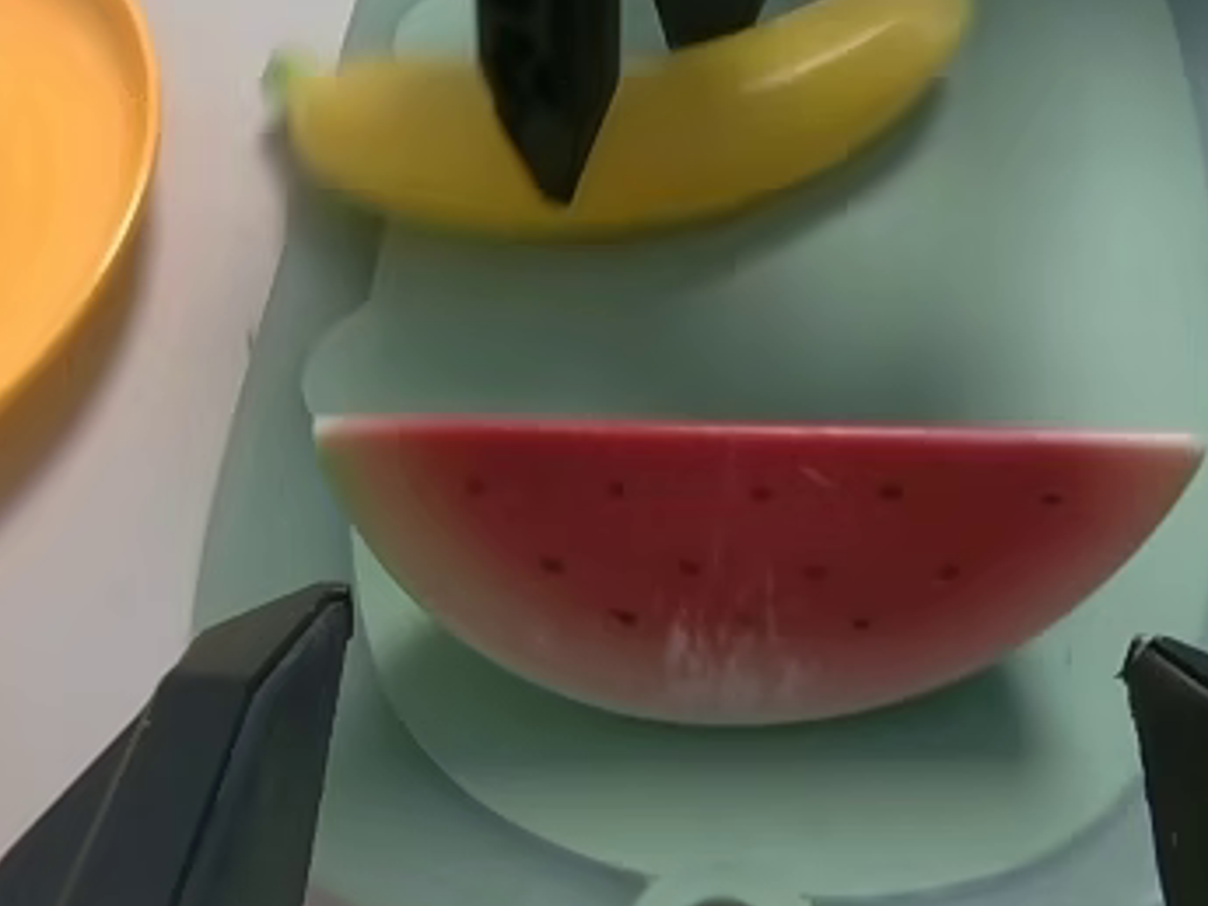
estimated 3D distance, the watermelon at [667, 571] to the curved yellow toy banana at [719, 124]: 5in
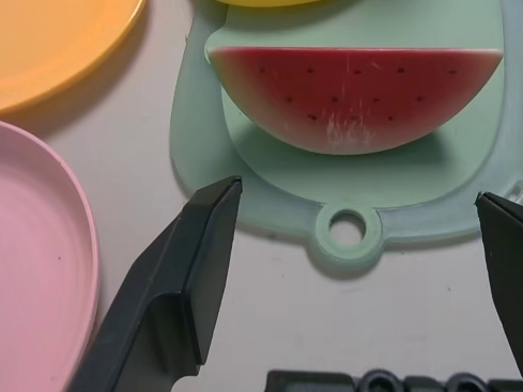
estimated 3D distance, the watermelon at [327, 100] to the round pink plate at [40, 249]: 7in
